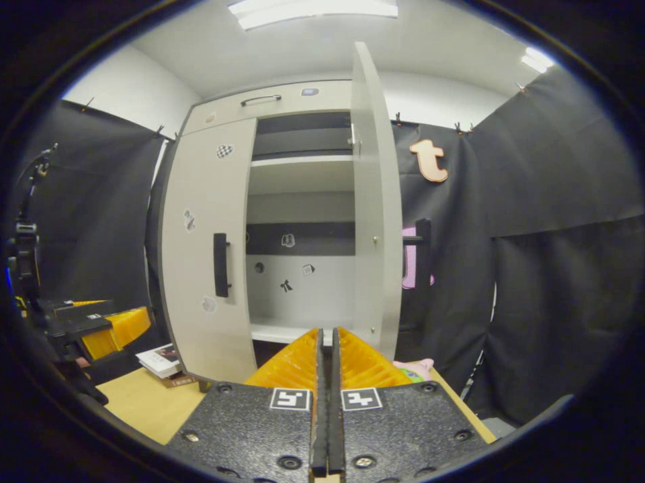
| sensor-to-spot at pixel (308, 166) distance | 0.475m |
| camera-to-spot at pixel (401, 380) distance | 0.074m |
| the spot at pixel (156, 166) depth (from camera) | 0.902m |
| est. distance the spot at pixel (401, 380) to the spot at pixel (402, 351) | 1.062m |
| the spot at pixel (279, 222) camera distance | 0.733m |
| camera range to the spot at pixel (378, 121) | 0.165m |
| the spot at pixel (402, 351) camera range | 0.898m |
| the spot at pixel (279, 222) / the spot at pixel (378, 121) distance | 0.604m |
